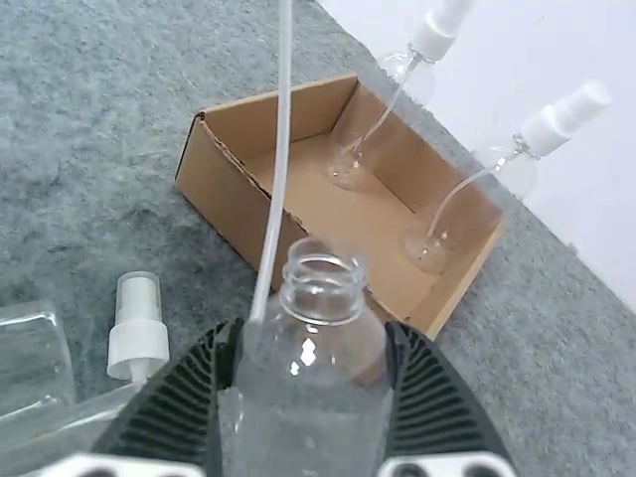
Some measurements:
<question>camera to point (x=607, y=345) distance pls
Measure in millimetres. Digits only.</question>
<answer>468</answer>
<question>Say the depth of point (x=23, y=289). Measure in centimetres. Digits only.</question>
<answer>21.6</answer>
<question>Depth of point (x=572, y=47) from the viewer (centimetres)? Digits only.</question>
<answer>44.3</answer>
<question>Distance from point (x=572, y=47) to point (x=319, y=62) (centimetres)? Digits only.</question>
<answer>26.2</answer>
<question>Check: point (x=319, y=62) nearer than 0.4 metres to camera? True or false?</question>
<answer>False</answer>
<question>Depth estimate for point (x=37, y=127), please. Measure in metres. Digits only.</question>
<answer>0.274</answer>
